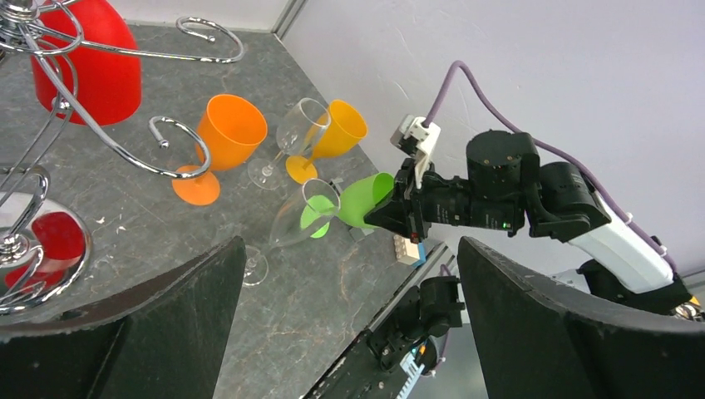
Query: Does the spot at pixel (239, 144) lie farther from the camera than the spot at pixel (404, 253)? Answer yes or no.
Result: No
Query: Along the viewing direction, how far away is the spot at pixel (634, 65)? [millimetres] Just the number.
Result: 618
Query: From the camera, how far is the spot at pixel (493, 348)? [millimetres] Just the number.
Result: 111
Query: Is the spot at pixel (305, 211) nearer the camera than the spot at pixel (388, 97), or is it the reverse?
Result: spot at pixel (305, 211)
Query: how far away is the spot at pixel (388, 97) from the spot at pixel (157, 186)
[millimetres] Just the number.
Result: 566
